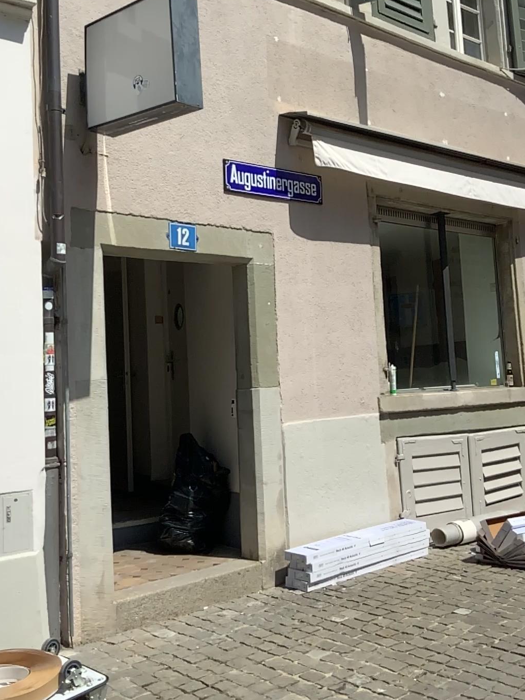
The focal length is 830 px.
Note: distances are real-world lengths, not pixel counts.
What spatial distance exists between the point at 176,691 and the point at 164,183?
279 centimetres

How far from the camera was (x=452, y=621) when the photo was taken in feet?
14.4

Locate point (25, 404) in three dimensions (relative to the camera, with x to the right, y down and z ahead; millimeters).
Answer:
(-1196, 271, 4262)

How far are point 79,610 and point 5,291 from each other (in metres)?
1.68

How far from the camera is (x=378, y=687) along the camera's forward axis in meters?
3.65

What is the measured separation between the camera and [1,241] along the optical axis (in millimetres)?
4226

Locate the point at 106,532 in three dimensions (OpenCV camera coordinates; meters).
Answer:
(-0.83, 0.97, 4.54)

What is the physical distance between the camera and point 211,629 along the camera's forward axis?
4512 mm

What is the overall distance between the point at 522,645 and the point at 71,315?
9.16ft

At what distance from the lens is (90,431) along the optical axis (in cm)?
449

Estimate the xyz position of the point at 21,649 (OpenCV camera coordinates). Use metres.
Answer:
(-1.17, 1.44, 4.17)

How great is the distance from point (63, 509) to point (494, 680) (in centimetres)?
226

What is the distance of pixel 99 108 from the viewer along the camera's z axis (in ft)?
13.8

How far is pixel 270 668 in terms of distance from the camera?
392 cm

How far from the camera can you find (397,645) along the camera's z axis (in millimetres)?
4119

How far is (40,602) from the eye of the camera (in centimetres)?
427
